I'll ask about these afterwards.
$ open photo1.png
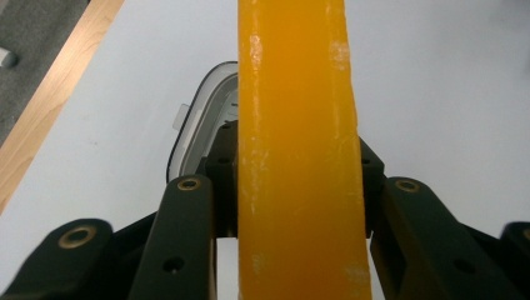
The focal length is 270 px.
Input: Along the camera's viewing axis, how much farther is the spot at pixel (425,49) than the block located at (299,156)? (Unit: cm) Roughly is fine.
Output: 18 cm behind.
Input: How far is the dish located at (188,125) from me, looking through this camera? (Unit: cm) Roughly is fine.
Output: 20 cm, roughly.
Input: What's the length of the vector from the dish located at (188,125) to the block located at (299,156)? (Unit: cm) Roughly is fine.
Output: They're about 15 cm apart.
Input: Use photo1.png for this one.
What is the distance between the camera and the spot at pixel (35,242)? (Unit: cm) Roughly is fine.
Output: About 25 cm from the camera.
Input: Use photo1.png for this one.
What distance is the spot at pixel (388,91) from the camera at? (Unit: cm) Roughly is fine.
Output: 25 cm.
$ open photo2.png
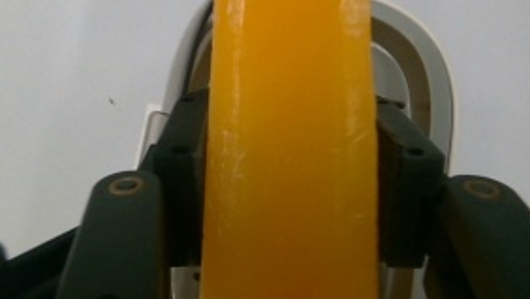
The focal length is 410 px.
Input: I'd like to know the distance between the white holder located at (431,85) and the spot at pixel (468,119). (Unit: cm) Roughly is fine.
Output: I get 2 cm.
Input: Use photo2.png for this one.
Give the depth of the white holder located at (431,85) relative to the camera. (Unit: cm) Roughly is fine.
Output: 17 cm from the camera.
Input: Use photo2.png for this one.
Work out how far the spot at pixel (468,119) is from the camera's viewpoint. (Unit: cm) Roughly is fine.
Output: The spot at pixel (468,119) sits about 17 cm away.
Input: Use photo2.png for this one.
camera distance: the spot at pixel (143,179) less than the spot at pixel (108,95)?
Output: Yes
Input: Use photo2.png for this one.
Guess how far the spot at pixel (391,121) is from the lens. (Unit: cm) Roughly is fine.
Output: It's 9 cm away.
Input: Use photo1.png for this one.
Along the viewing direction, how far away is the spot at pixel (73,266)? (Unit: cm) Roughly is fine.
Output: Depth: 5 cm.
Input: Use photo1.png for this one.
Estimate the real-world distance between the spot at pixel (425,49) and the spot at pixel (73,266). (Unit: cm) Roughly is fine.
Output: Approximately 30 cm.
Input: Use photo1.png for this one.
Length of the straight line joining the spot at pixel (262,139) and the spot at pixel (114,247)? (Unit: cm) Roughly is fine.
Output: Approximately 4 cm.
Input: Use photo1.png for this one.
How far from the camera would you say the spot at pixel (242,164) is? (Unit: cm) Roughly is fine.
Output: Somewhere near 7 cm.
